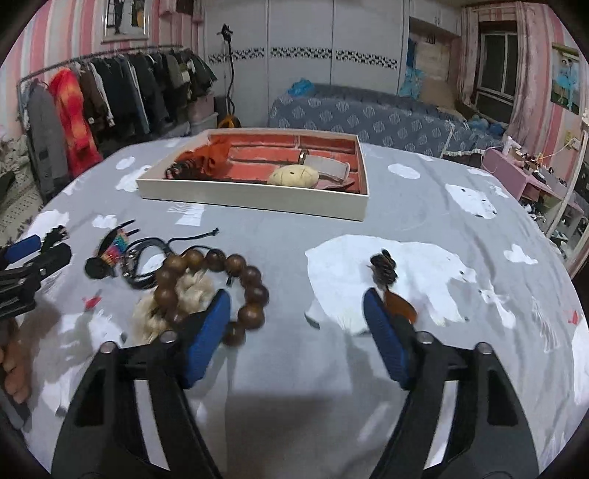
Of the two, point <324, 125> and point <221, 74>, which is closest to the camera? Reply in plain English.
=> Measured from the camera, the closer of point <324, 125> and point <221, 74> is point <324, 125>.
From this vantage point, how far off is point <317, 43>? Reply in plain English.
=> Relative to the camera, point <317, 43> sits at a depth of 2.35 m.
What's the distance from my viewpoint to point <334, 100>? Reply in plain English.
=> The photo places point <334, 100> at a depth of 1.27 m.
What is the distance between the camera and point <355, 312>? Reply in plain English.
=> The estimated depth of point <355, 312> from the camera is 0.17 m.
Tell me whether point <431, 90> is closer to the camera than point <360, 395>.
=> Nope
